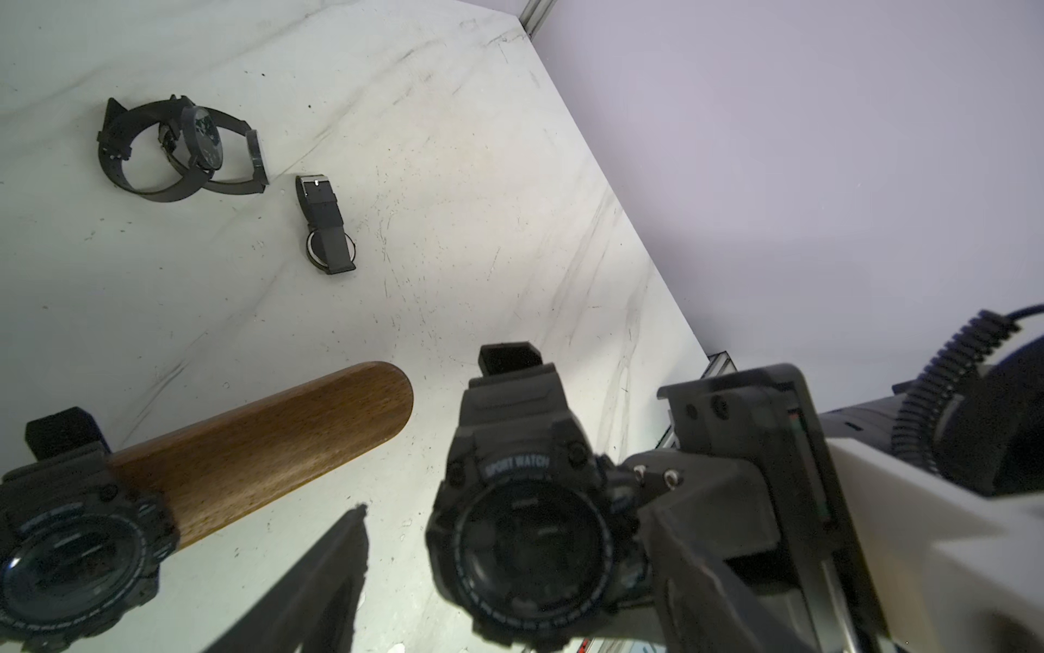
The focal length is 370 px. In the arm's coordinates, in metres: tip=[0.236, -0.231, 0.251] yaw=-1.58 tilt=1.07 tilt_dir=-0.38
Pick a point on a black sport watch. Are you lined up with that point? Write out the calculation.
Black sport watch: at (186, 118)
Spot straight below the gripper: (513, 529)
Error right in the image ≈ -0.158 m
Error up in the image ≈ 0.235 m
Image right, in the arm's axes = (cos(yaw), sin(yaw)) = (cos(-1.58), sin(-1.58)) = (-0.009, -1.000)
Image up, in the arm's axes = (-sin(yaw), cos(yaw)) = (1.000, -0.009)
Move = error right * image right + error up * image up = -0.158 * (-0.009, -1.000) + 0.235 * (1.000, -0.009) = (0.236, 0.156) m
New position = tip + move = (0.236, -0.231) + (0.236, 0.156) = (0.472, -0.075) m
Distance to move = sqrt(0.236^2 + 0.156^2) = 0.283 m
Lined up (within 0.02 m)? 0.283 >= 0.02, so no
